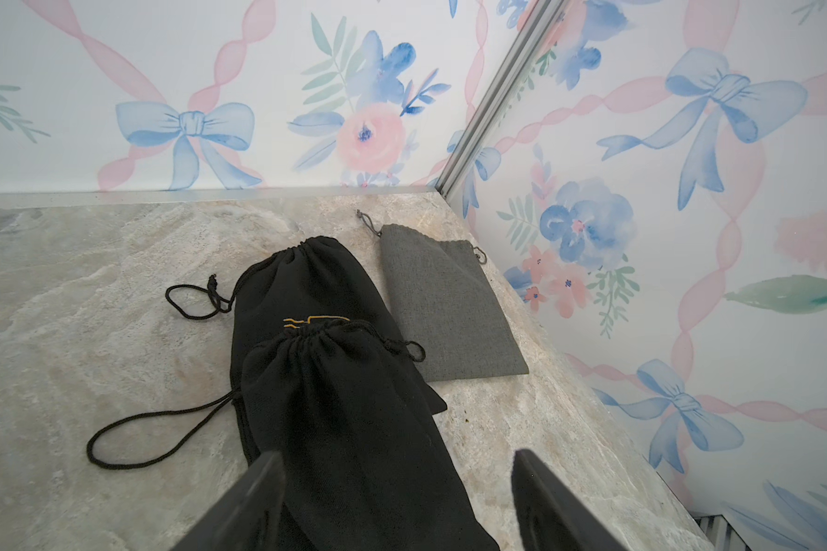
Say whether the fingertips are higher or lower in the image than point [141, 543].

Higher.

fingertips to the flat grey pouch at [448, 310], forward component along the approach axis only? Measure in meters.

0.325 m.

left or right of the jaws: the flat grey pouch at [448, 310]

Right.

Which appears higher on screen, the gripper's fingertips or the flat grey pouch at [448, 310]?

The flat grey pouch at [448, 310].

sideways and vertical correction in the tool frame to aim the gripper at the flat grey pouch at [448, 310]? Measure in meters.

Right 0.070 m, down 0.147 m.

